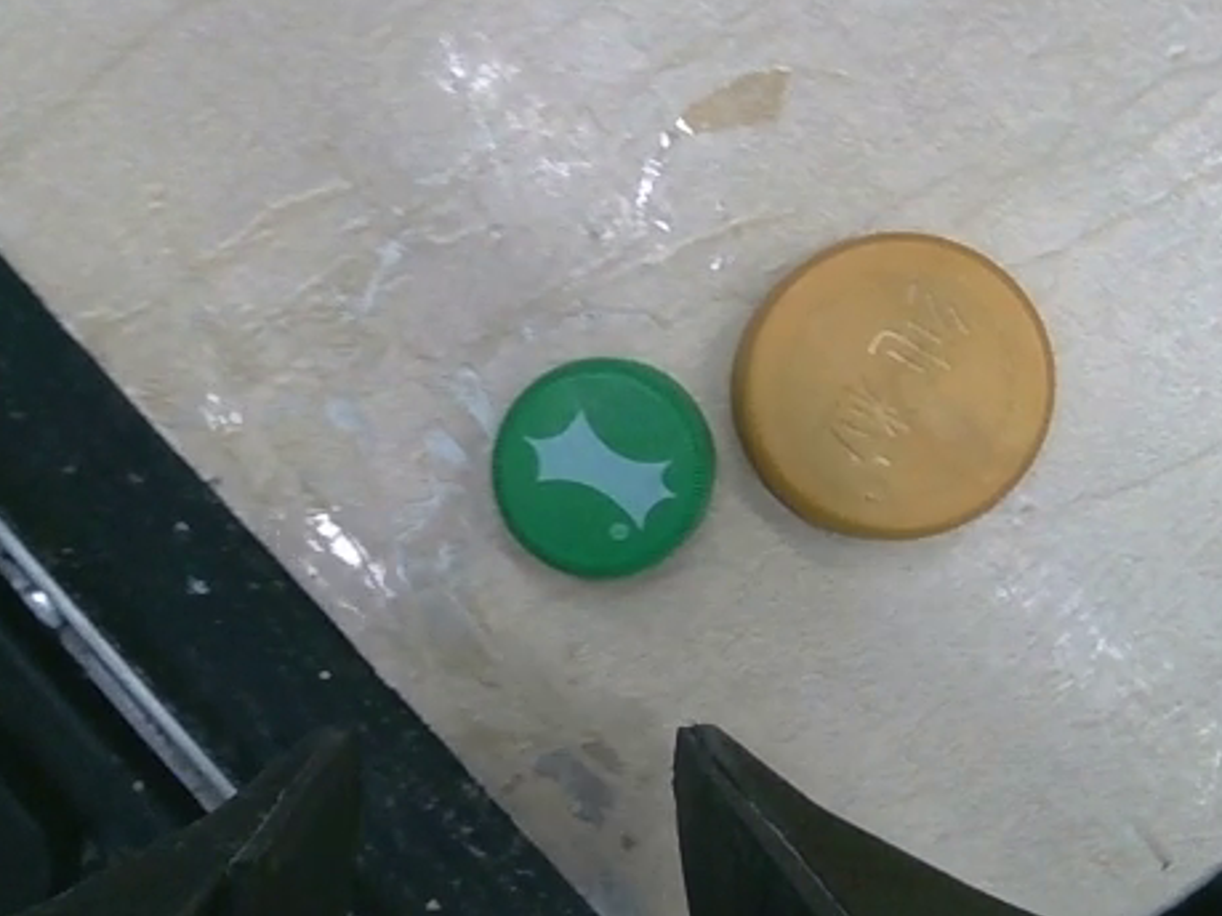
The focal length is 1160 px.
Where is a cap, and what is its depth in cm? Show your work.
Location: (603, 456)
Edges: (493, 467), (714, 467)
Apparent span = 714 - 493 = 221 px
Actual span ≈ 2.9 cm
Distance = focal length * actual span / apparent span = 1160 * 2.9 / 221 = 15.2 cm
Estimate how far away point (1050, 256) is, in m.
0.15
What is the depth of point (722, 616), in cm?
16.2
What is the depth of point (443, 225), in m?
0.17
